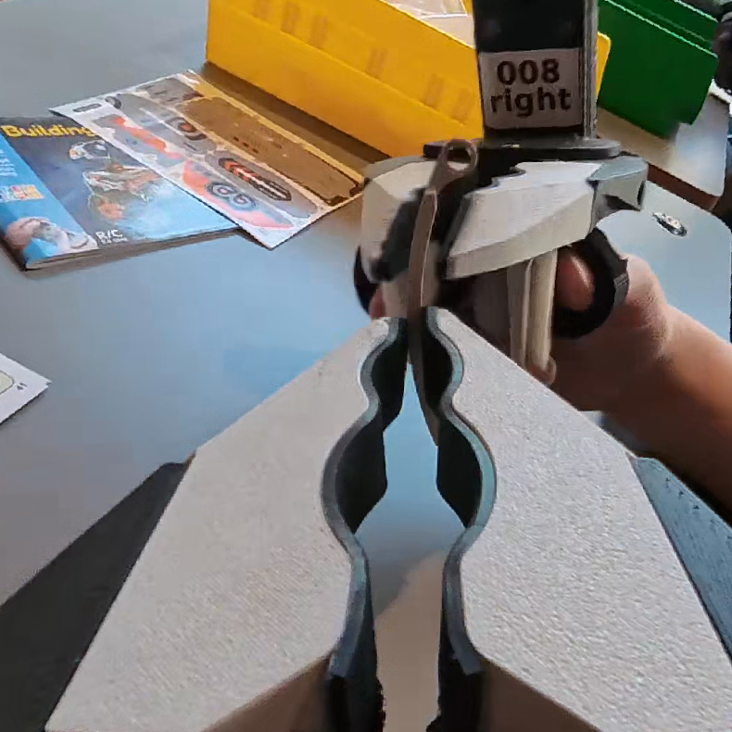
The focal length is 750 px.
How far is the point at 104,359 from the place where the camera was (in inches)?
13.54

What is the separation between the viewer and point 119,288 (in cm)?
38.1

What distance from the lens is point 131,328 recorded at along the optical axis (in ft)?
1.19

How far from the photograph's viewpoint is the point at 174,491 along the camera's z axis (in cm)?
9.3

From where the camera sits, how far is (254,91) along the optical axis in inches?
23.08

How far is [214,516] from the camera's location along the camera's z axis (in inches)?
3.49

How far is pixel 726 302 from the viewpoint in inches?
23.07

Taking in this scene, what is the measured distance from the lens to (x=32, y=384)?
320 millimetres
